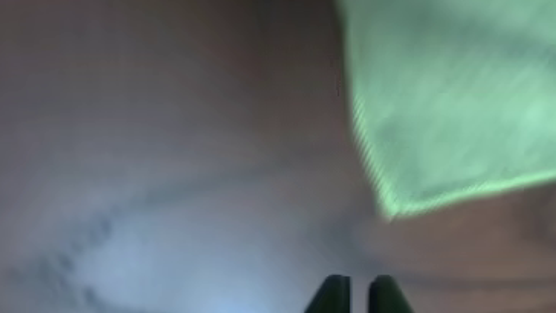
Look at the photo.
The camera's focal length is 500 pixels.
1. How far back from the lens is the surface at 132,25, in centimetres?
approx. 19.3 centimetres
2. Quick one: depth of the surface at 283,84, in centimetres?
approx. 20.2 centimetres
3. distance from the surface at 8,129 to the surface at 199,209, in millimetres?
approx. 74 millimetres
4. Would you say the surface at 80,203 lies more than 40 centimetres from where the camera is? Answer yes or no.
no
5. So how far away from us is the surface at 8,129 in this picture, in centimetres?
approx. 19.7 centimetres
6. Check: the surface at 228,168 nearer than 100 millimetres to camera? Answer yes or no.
no
